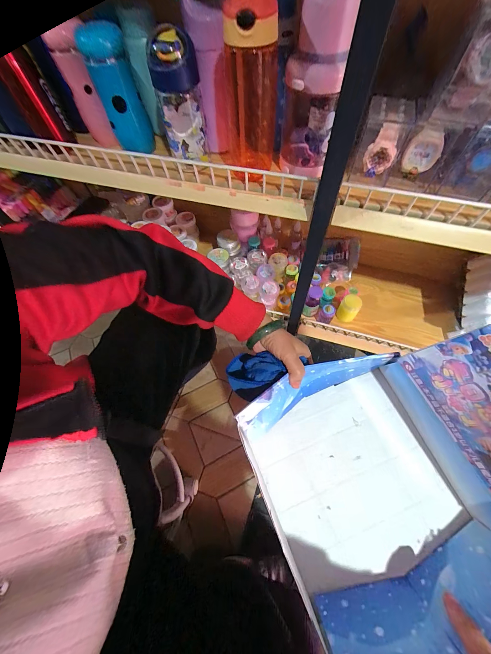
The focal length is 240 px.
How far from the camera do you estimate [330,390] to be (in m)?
0.41

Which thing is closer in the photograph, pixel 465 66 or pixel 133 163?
pixel 465 66

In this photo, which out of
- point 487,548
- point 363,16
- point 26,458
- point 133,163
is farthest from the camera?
point 133,163

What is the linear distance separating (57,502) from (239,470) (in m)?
0.53

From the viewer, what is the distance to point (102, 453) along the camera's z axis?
235 mm

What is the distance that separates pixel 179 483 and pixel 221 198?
0.63 meters

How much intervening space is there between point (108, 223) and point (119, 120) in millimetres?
337

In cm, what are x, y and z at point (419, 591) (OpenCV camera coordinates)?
(22.0, 33.4, 30.6)

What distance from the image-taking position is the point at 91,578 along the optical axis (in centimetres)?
17.8

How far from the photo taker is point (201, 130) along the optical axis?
41.8cm

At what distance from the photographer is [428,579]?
31.3 cm

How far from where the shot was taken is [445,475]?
0.37m

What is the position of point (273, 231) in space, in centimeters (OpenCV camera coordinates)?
(9.3, -31.9, 81.0)

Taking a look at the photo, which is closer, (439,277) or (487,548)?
(487,548)

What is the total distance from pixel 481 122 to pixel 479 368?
0.980 ft

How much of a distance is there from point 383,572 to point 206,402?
1.711 feet

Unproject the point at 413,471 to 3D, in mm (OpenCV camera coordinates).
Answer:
(252, 218, 366)

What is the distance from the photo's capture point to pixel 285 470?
384mm

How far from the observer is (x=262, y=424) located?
37.3 cm

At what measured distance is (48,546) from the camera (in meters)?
0.18

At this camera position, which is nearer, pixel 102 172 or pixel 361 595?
pixel 361 595

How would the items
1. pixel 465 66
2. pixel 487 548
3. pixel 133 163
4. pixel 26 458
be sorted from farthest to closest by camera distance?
pixel 133 163, pixel 487 548, pixel 465 66, pixel 26 458

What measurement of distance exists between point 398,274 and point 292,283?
0.42 metres
